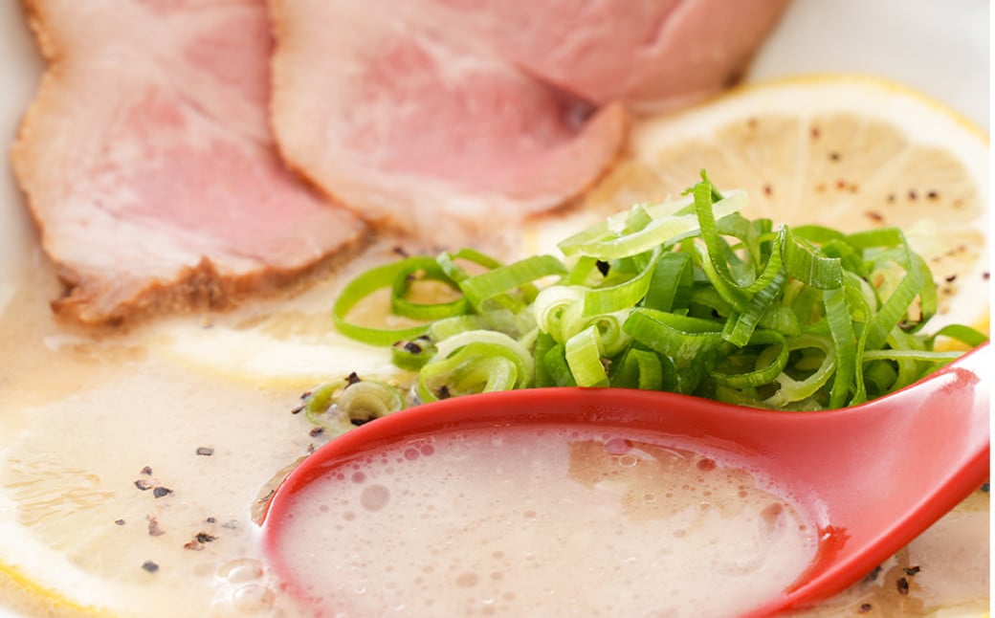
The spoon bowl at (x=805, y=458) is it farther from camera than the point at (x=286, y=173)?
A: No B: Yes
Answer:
A
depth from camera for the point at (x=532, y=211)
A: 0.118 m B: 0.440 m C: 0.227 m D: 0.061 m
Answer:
C
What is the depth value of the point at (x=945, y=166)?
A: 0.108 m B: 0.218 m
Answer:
B
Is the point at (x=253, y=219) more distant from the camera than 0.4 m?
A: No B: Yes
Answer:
A
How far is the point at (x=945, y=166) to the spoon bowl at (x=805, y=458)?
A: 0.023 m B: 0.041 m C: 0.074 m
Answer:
C
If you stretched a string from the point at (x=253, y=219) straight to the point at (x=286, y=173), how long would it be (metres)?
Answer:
0.014 m
